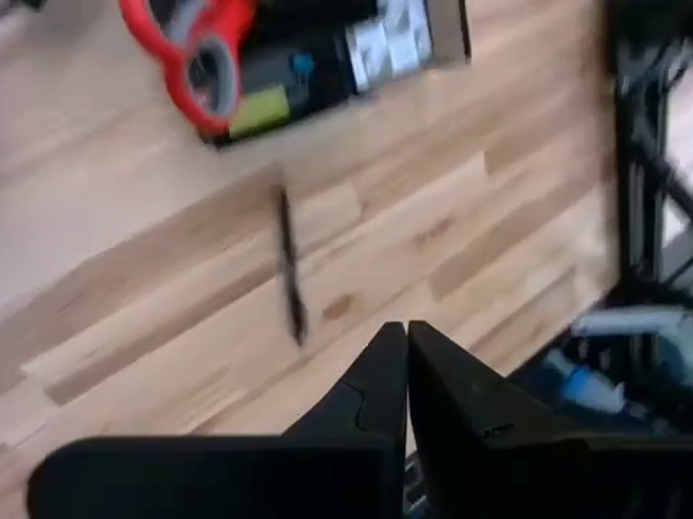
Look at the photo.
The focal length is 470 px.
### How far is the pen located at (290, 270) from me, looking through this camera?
40.3cm

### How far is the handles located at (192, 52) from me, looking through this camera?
19.9cm

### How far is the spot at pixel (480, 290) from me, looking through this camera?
53.1cm

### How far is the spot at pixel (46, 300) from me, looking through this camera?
32.3cm

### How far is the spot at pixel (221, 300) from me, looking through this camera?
38.4cm

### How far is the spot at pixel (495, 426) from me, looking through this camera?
6.0cm

